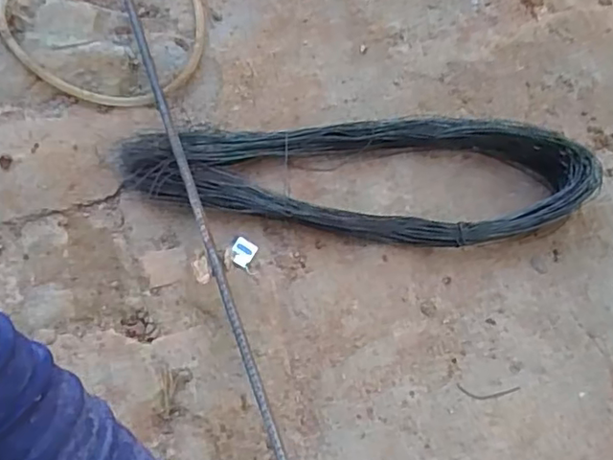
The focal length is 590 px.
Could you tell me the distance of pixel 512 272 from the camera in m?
0.56

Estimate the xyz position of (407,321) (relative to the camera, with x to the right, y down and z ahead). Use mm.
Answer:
(92, 83, 538)

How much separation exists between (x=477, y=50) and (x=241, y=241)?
326 mm

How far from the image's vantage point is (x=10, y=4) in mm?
650

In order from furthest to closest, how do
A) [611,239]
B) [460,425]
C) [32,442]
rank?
1. [611,239]
2. [460,425]
3. [32,442]

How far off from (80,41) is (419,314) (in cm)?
45.2

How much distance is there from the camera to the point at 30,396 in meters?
0.30

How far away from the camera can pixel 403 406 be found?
0.51 meters

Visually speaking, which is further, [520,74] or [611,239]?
[520,74]

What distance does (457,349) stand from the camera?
528 millimetres

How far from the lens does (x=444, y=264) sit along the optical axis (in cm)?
55.8

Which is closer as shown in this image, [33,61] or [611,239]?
[611,239]

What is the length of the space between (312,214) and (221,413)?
194 millimetres

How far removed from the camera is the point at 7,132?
616mm

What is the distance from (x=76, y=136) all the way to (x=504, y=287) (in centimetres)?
44.9

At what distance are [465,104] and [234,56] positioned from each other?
253mm

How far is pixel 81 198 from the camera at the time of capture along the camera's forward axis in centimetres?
60.0

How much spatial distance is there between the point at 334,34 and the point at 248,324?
33.6cm

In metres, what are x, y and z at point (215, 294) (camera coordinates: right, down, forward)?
(-0.085, 0.061, 0.556)

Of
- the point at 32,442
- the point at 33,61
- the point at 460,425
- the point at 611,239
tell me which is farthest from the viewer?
the point at 33,61

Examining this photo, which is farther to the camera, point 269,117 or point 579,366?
point 269,117

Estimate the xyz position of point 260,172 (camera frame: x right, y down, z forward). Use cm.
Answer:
(-4.6, -5.8, 59.3)

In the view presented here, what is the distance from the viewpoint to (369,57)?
641 millimetres
